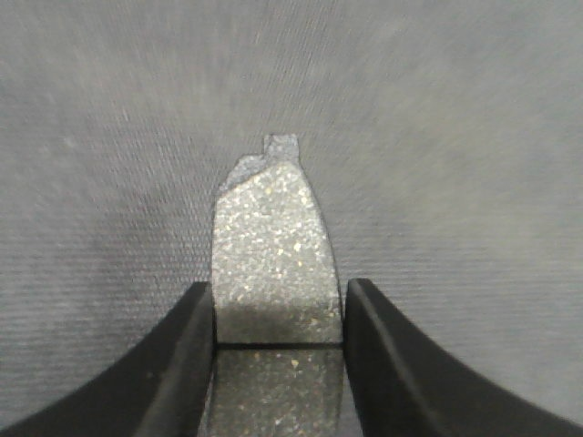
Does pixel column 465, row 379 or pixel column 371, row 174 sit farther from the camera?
pixel column 371, row 174
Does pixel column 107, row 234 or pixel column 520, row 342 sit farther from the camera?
pixel column 520, row 342
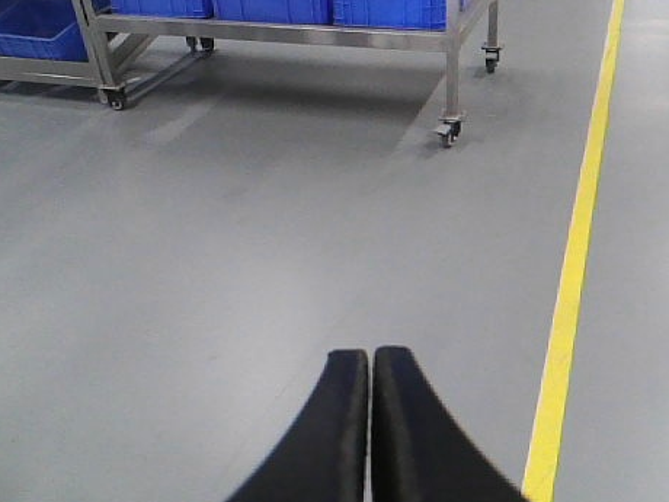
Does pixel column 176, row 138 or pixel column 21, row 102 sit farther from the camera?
pixel column 21, row 102
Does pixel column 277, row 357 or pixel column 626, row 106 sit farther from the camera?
pixel column 626, row 106
